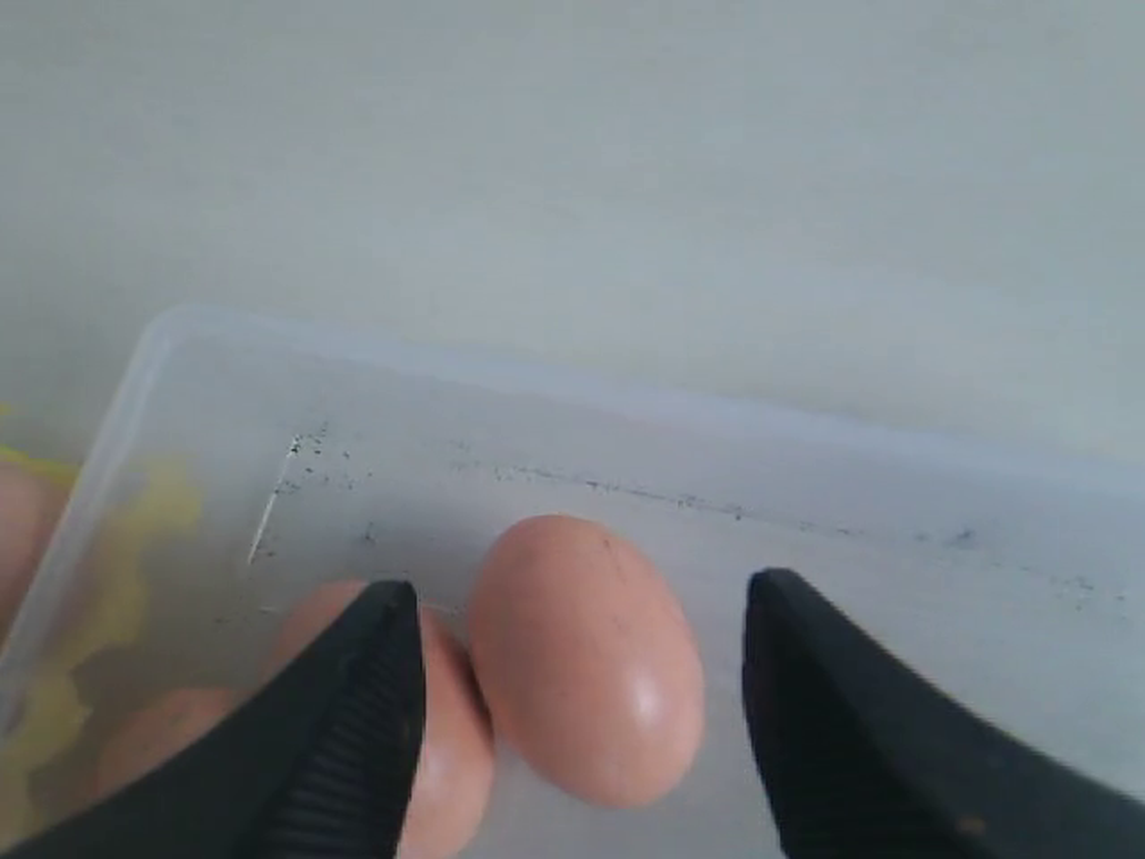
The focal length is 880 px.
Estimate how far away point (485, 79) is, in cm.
28.0
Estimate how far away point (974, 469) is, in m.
0.207
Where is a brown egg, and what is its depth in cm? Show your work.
Location: (582, 643)
Endpoints: (539, 517), (635, 806)
Apparent span = √((635 − 539)² + (806 − 517)²) = 305 px
Real span ≈ 5.3 cm
Distance = focal length × real span / apparent span = 880 × 5.3 / 305 = 15.3 cm
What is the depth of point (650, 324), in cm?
23.7
